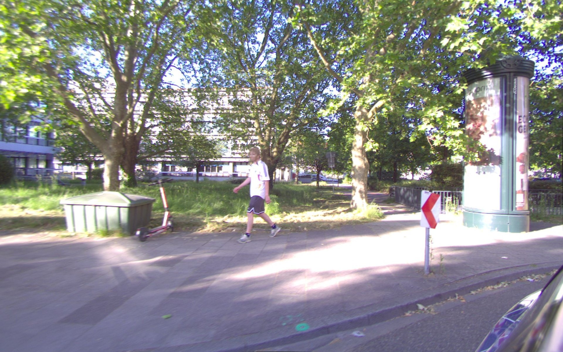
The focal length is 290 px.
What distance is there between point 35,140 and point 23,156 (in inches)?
99.1

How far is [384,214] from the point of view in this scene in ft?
33.7

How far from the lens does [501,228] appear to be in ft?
24.9

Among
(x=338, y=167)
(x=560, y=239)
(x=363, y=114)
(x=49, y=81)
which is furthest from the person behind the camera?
(x=338, y=167)

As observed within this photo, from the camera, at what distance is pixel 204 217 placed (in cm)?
839

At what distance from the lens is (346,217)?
8.63 meters

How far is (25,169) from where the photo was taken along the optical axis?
35.1 metres

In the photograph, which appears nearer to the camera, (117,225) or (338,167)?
(117,225)

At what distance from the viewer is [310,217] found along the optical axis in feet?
30.2

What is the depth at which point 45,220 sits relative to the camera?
746cm

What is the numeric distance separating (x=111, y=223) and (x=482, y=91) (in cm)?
995

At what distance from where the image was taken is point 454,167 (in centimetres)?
1669

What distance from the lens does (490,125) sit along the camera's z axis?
7831 mm

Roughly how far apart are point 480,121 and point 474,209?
2.36 metres

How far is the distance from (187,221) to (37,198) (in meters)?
6.67

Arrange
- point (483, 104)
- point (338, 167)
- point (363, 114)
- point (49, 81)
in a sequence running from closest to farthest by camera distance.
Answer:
point (49, 81), point (483, 104), point (363, 114), point (338, 167)

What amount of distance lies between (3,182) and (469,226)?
36.0m

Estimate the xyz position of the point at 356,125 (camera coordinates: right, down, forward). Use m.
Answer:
(2.85, -1.65, 10.56)

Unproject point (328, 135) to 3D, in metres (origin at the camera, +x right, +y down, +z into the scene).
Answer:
(4.16, -2.94, 23.63)

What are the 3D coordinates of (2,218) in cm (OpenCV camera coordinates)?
(-719, 116, 761)

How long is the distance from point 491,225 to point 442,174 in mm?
10056

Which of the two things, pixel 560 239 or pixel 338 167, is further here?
pixel 338 167
